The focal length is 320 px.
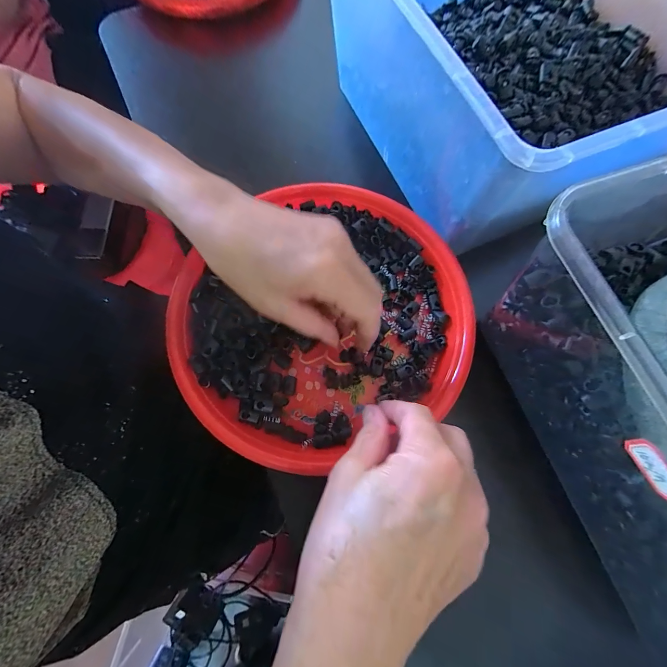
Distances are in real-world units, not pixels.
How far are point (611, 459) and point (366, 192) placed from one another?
263mm

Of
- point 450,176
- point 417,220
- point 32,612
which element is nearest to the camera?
point 32,612

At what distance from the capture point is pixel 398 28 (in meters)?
0.208

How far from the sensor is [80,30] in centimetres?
67.2

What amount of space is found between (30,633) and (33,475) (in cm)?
7.7

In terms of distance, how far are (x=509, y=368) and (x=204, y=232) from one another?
24.3 centimetres

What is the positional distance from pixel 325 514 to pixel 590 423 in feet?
0.532

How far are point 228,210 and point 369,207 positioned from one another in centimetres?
14.8

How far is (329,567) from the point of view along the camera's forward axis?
12.7 cm

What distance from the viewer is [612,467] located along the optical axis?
0.185 m

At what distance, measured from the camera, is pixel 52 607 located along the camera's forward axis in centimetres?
16.6

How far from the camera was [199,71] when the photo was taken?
0.664 metres

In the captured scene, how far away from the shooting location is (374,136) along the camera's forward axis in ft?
1.104

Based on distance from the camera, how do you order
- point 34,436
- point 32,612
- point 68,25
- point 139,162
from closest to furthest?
point 32,612
point 34,436
point 139,162
point 68,25

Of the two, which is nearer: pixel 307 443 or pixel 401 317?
pixel 307 443

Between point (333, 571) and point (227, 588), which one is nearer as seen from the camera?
point (333, 571)

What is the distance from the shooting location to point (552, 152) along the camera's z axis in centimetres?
16.1

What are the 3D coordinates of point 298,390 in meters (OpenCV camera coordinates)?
(-0.029, 0.047, 0.262)

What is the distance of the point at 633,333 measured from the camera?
0.434 ft

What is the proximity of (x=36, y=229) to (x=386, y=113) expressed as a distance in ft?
2.120

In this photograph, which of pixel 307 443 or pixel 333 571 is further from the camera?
pixel 307 443

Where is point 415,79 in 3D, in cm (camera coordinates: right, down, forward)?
(5.8, -17.8, 22.3)

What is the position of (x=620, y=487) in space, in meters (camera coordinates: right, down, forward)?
(0.165, 0.088, 0.184)
